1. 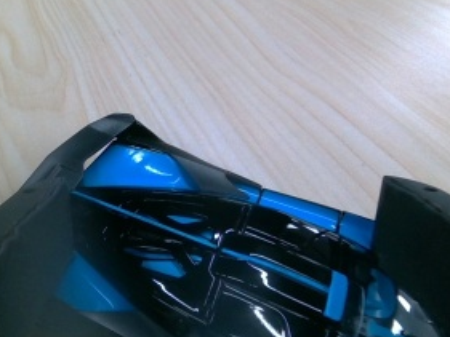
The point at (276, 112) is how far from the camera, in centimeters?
15.9 cm.
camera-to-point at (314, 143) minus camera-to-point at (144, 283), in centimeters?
6.9 cm.
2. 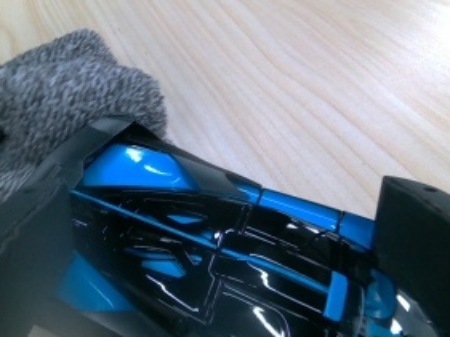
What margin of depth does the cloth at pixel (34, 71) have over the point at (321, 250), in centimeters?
2.4 cm.
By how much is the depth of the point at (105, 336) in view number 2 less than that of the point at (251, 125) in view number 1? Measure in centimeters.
7.6 cm.
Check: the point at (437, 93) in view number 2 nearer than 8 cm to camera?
No.
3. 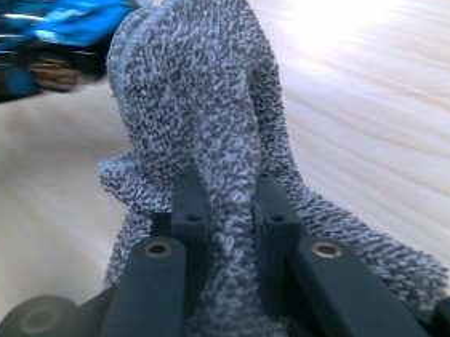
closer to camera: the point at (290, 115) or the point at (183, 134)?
The point at (183, 134).
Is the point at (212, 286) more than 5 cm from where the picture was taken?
Yes.
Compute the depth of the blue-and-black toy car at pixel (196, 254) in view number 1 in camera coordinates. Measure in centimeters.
8.1 cm.
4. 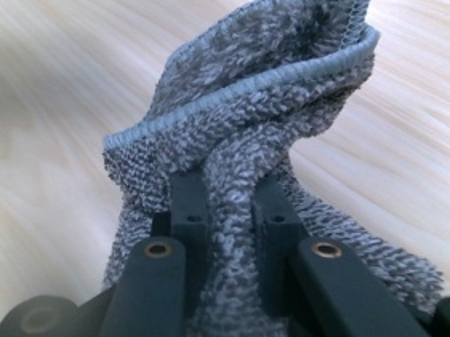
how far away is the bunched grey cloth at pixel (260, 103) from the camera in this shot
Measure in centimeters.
9.4 cm.
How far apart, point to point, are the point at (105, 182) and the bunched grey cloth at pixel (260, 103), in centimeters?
11.0 cm.
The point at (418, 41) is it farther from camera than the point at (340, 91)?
Yes.
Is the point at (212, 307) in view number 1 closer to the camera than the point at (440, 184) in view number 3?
Yes.
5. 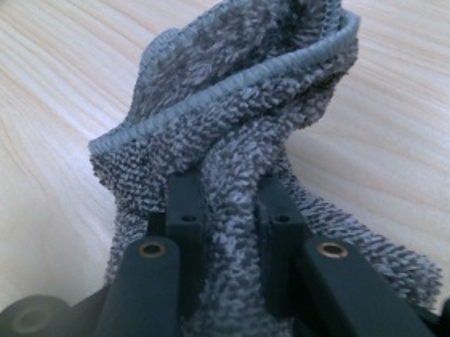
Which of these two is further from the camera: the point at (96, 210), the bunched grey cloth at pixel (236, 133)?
The point at (96, 210).
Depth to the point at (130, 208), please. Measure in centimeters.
10.4 cm.
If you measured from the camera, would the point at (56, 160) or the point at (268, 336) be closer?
The point at (268, 336).
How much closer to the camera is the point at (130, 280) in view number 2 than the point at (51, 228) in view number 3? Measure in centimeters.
10.0 cm.
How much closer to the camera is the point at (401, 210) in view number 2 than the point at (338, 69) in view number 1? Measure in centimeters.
9.6 cm.
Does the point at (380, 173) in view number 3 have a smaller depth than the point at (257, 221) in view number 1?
No.
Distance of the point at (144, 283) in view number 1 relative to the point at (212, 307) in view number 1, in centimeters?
1.7 cm.
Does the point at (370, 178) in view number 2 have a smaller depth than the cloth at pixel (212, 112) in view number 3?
No.
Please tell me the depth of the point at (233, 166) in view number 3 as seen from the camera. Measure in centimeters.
9.0 cm.
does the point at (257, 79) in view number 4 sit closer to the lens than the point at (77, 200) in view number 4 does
Yes.
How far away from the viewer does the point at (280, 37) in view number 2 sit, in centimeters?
19.2 cm.
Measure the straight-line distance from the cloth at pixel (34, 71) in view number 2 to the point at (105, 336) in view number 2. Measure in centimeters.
8.8 cm.
